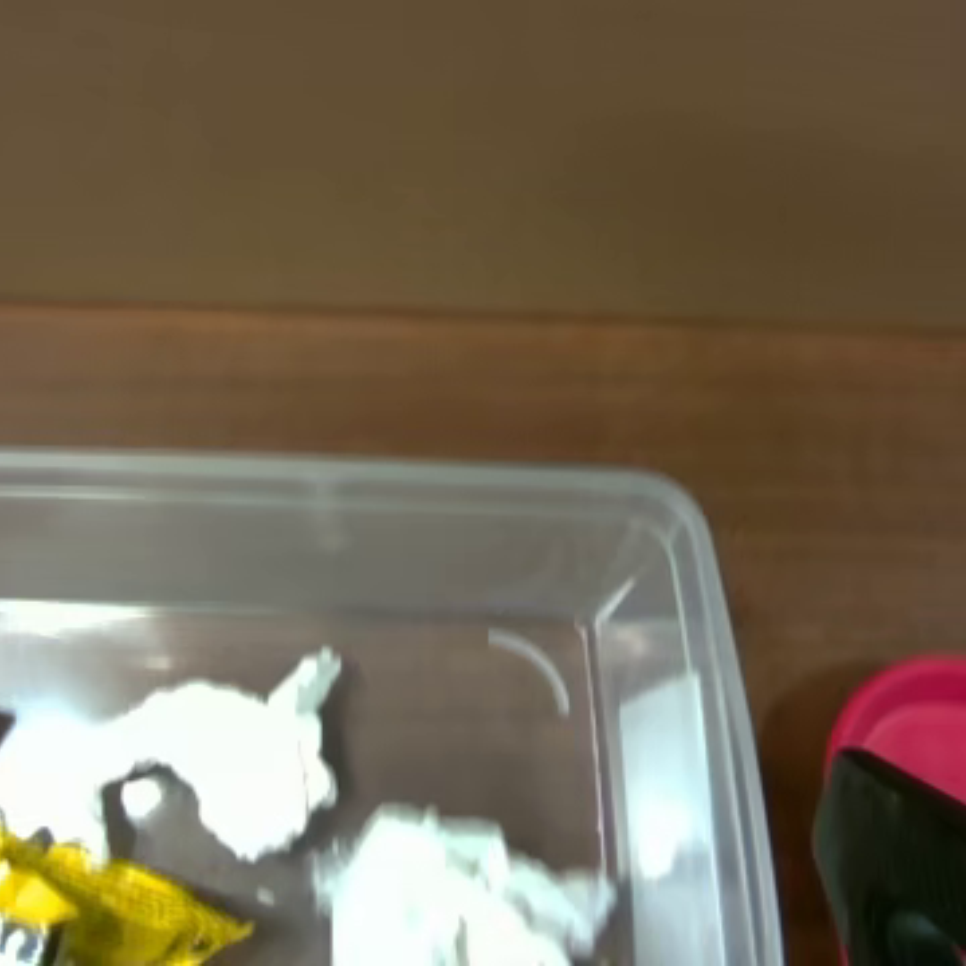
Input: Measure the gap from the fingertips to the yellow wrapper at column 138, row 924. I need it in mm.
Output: 210 mm
